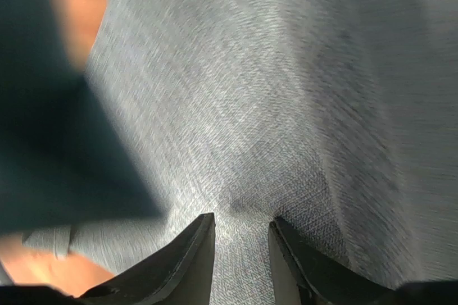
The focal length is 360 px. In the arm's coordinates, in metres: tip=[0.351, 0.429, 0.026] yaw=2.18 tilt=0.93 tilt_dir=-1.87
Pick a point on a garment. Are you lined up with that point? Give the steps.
Garment: at (379, 112)
Spot straight below the gripper: (257, 219)
Offset right in the image ≈ 0.049 m
Offset up in the image ≈ 0.045 m
Image right, in the arm's axes = (cos(yaw), sin(yaw)) = (cos(2.18), sin(2.18)) = (-0.572, 0.820)
Image up, in the arm's axes = (-sin(yaw), cos(yaw)) = (-0.820, -0.572)
Move = offset right × image right + offset up × image up = 0.049 × (-0.572, 0.820) + 0.045 × (-0.820, -0.572) = (-0.065, 0.014) m
Goal = tip + move = (0.351, 0.429) + (-0.065, 0.014) = (0.286, 0.443) m
Distance to move = √((-0.065)² + 0.014²) = 0.066 m
Lined up (within 0.02 m)? 0.066 ≥ 0.02, so no
